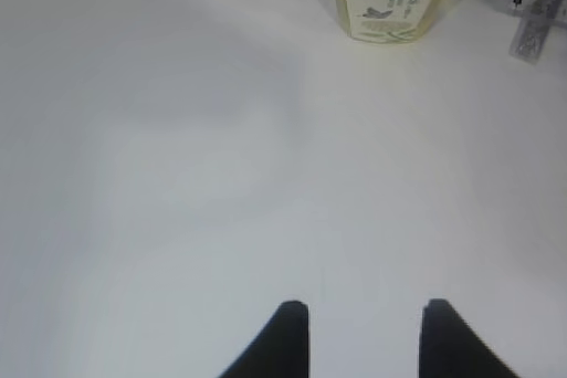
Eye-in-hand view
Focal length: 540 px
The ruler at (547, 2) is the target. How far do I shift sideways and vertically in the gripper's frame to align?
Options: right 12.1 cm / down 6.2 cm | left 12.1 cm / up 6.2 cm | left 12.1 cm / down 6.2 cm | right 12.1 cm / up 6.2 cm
right 12.1 cm / up 6.2 cm
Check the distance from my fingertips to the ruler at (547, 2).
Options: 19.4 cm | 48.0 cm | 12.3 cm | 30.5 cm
30.5 cm
